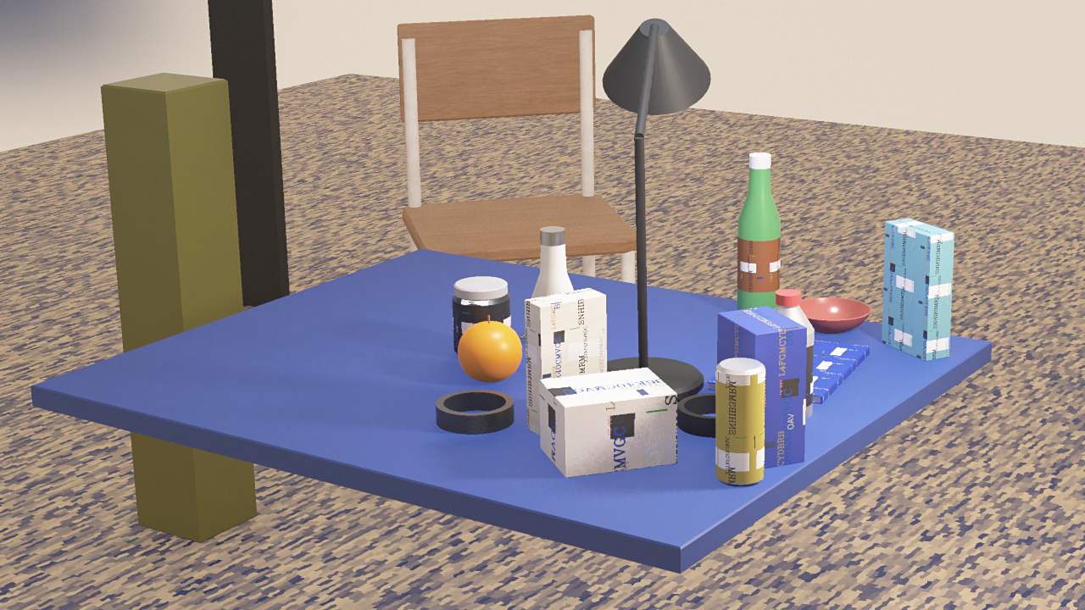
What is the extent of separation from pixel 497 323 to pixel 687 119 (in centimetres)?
505.5

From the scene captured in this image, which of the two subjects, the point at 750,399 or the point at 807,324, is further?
the point at 807,324

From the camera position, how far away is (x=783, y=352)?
210.3 centimetres

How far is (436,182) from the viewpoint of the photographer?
641.7cm

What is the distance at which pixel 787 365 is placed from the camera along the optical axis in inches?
83.07

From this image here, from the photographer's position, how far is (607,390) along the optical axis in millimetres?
2144

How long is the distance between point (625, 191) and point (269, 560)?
301.8 cm

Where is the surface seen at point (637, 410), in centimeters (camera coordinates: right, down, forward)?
(10.5, 11.8, 212.2)

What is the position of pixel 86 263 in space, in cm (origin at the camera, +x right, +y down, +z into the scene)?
(-131.3, -12.1, 549.0)

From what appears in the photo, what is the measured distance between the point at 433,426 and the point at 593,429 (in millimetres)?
258

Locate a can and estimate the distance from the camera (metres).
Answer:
(740, 422), 2.058 metres

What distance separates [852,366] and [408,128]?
5.832ft

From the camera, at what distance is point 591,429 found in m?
2.11

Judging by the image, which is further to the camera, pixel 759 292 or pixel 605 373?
pixel 759 292

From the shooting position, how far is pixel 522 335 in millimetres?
2615

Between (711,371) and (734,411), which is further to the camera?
(711,371)

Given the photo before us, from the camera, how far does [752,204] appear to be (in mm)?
2651

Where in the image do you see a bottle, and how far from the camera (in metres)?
[759, 240], 2.652 metres

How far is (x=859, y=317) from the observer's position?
2591 mm
